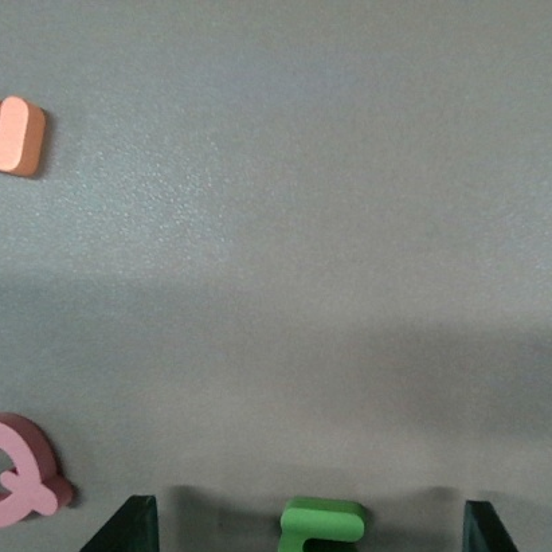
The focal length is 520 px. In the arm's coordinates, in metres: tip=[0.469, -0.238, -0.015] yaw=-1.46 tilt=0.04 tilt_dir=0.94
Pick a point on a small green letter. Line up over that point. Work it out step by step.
Small green letter: pixel (323, 540)
Spot straight below the gripper: (311, 524)
Gap right in the picture: about 0.004 m
Gap up in the picture: about -0.001 m
Picture right, in the arm's axes = (cos(yaw), sin(yaw)) = (cos(-1.46), sin(-1.46)) = (0.111, -0.994)
Picture up, in the arm's axes = (-sin(yaw), cos(yaw)) = (0.994, 0.111)
Move = gap right * picture right + gap up * picture up = 0.004 * (0.111, -0.994) + (-0.001) * (0.994, 0.111) = (-0.001, -0.004) m
Goal = tip + move = (0.469, -0.238) + (-0.001, -0.004) = (0.468, -0.242) m
Distance to move = sqrt((-0.001)^2 + (-0.004)^2) = 0.004 m
Lined up before moving (within 0.02 m)? 0.004 < 0.02, so yes
